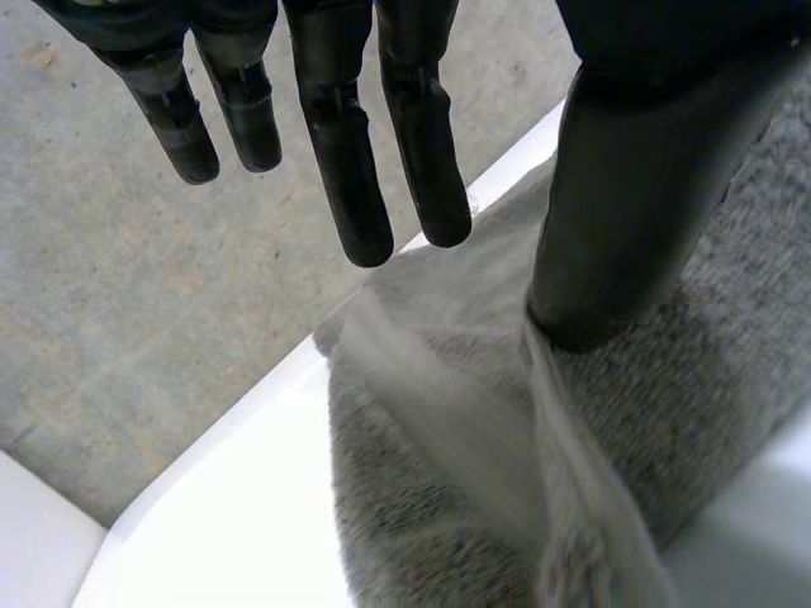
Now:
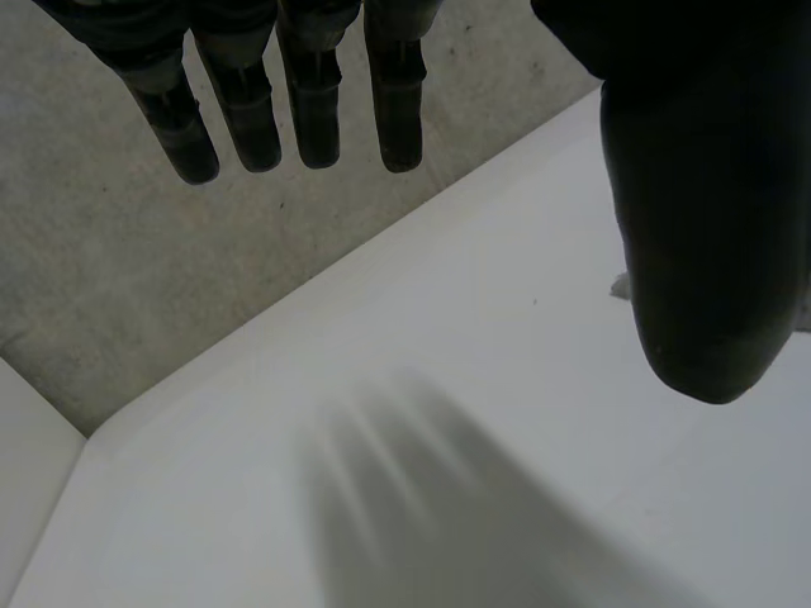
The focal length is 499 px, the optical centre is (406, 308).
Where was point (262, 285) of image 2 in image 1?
[269, 341]
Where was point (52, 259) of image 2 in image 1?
[51, 347]
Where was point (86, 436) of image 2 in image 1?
[107, 527]
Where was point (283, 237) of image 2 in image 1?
[283, 287]
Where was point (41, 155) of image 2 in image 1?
[28, 245]
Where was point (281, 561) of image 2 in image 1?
out of view
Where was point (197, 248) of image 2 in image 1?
[196, 313]
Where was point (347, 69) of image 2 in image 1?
hidden
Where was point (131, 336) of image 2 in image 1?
[141, 415]
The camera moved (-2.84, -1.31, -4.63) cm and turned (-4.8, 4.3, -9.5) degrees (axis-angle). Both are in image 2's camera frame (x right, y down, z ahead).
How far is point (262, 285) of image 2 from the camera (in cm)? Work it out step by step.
Same point in image 1: (269, 341)
Lens distortion: small
Without the rotation = (269, 341) rotated by (4.8, -4.3, 9.5) degrees = (228, 273)
Parallax in x = 228 - 262 = -34 px
Pixels from centre = 228 - 406 = -178 px
Depth = (focal length * move right - pixels from centre * move ahead) / parallax = (499 * (-2.84) - (-178) * (-4.63)) / (-34) = (-1417.16 - 824.14) / (-34) = -2241.3 / (-34) = 65.9 cm
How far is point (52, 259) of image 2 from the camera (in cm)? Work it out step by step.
Same point in image 1: (51, 347)
Lens distortion: small
Without the rotation = (51, 347) rotated by (4.8, -4.3, 9.5) degrees = (-8, 240)
Parallax in x = -8 - 52 = -60 px
Pixels from centre = -8 - 406 = -414 px
Depth = (focal length * move right - pixels from centre * move ahead) / parallax = (499 * (-2.84) - (-414) * (-4.63)) / (-60) = (-1417.16 - 1916.82) / (-60) = -3333.98 / (-60) = 55.6 cm
